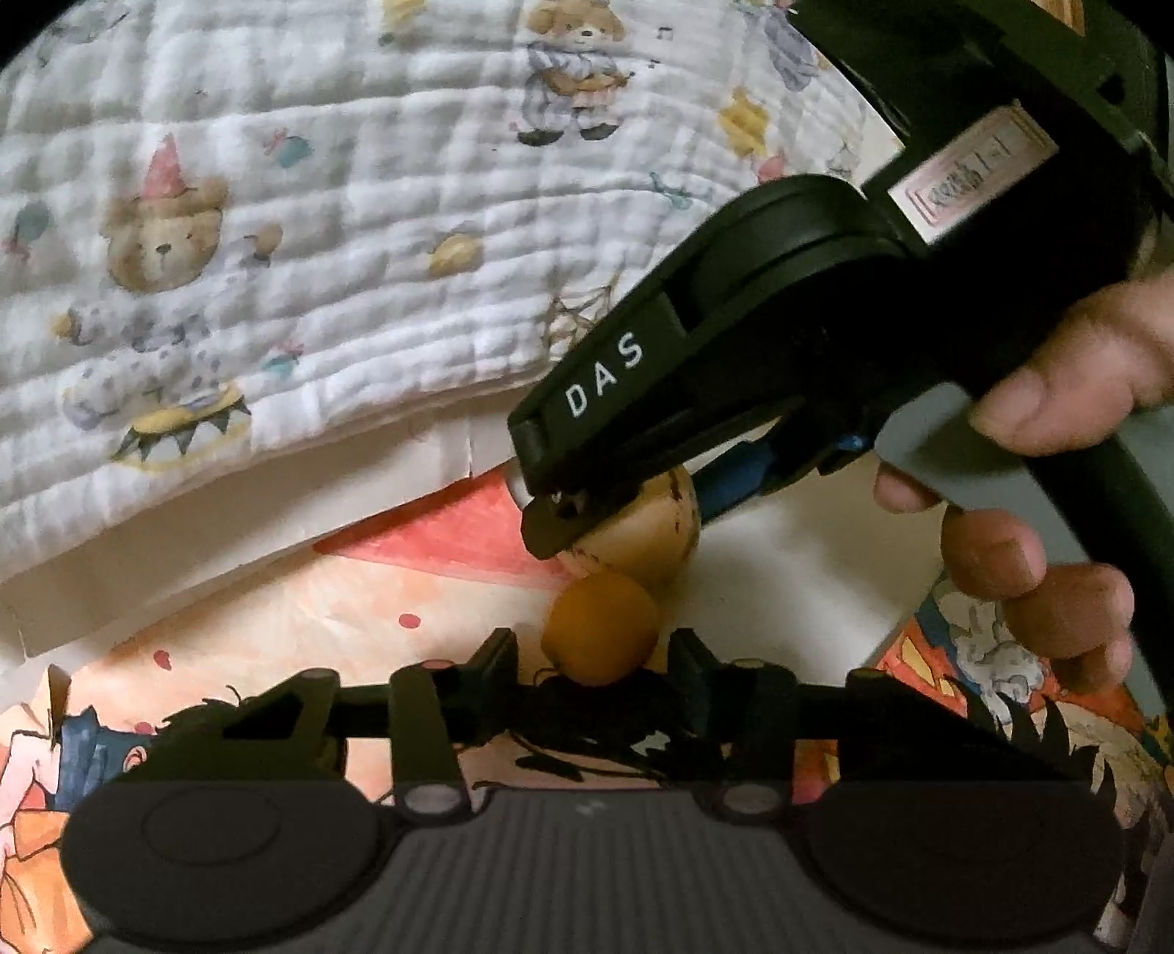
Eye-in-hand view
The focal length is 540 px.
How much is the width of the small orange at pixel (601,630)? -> 3.4cm
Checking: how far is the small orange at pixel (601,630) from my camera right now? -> 15.0cm
